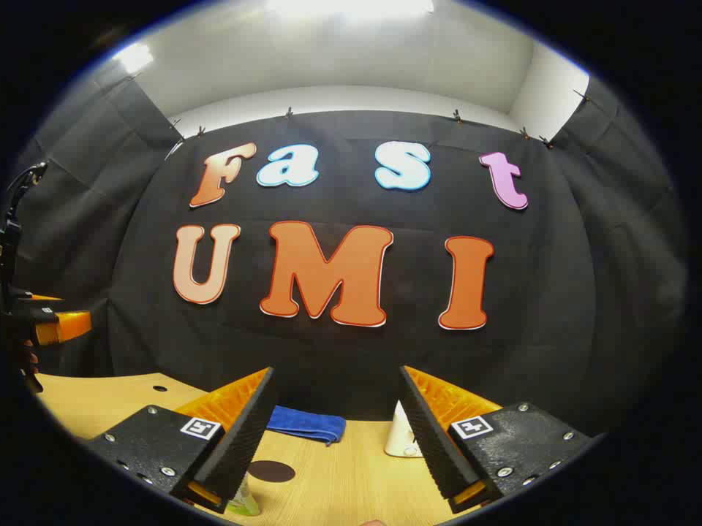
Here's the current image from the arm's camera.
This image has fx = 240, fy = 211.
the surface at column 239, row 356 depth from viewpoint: 57 centimeters
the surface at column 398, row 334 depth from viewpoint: 57 centimeters
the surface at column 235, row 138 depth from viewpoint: 82 centimeters
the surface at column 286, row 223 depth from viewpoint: 66 centimeters
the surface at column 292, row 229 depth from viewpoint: 65 centimeters
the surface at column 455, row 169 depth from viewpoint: 70 centimeters
